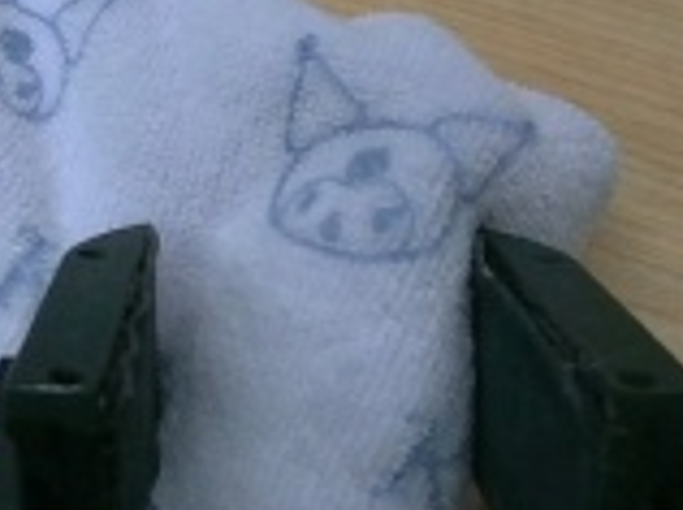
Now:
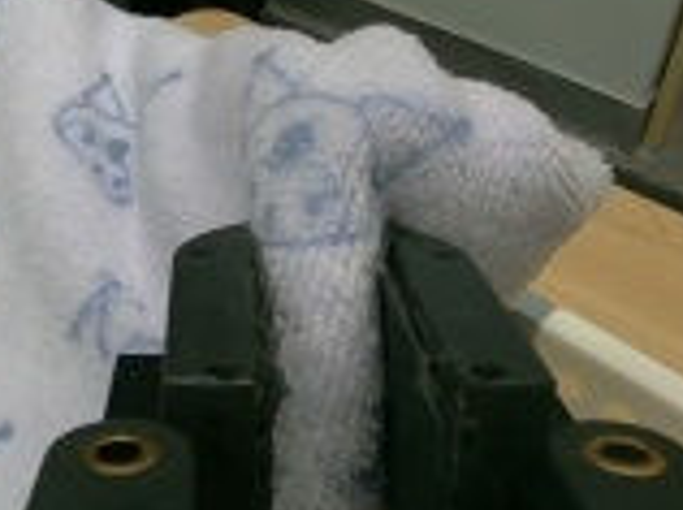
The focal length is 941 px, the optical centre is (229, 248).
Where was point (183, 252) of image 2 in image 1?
moved
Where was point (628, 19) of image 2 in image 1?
out of view
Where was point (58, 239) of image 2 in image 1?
moved
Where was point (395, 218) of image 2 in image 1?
moved
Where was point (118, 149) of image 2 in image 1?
moved
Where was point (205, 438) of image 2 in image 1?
on the gripper
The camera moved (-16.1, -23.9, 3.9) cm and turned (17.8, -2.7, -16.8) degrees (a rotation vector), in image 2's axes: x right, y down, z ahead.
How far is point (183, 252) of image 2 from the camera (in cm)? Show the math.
Same point in image 1: it moved, so can't triangulate
Depth ≈ 10.1 cm
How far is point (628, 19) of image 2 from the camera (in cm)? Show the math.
Same point in image 1: out of view, so can't triangulate
Depth ≈ 131.4 cm
